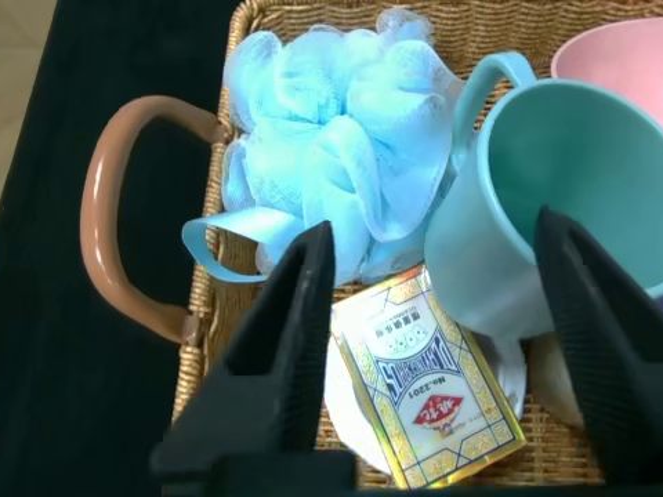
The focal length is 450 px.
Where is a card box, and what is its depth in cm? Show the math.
Position in the image: (427, 380)
Opposite edges: (363, 409), (479, 351)
Span in pixels = √((479 - 363)² + (409 - 351)²) = 130 px
True span ≈ 6.1 cm
Depth = focal length · true span / span in pixels = 450 · 6.1 / 130 = 21.1 cm
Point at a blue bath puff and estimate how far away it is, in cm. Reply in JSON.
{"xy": [323, 124], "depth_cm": 20.3}
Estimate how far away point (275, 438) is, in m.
0.065
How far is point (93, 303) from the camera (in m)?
0.294
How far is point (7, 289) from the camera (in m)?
0.299
